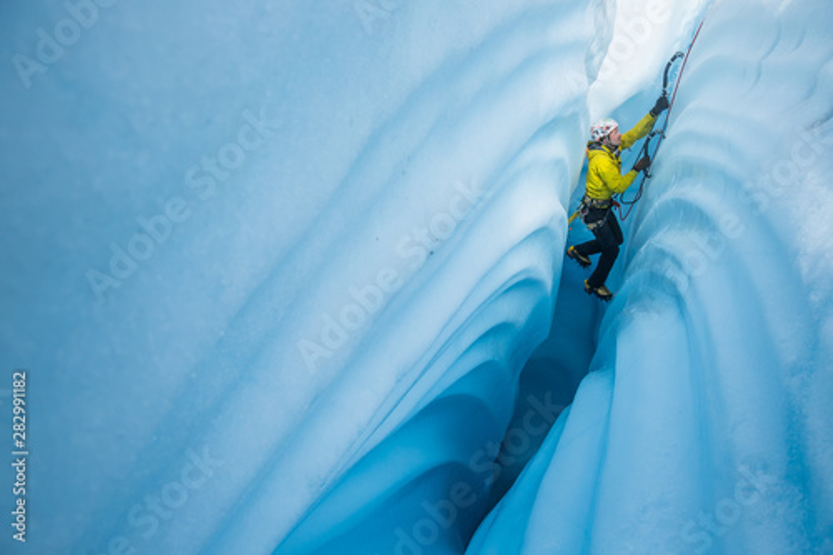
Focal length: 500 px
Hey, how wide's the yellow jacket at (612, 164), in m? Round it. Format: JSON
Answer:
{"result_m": 0.52}
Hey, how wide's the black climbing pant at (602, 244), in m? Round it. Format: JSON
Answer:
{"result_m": 0.43}
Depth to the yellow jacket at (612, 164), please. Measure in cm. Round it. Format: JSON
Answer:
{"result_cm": 448}
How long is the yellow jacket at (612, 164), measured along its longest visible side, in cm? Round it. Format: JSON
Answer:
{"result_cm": 93}
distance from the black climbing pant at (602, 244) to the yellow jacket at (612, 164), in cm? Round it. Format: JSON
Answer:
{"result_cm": 82}
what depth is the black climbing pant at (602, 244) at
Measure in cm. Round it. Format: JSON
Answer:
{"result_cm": 492}
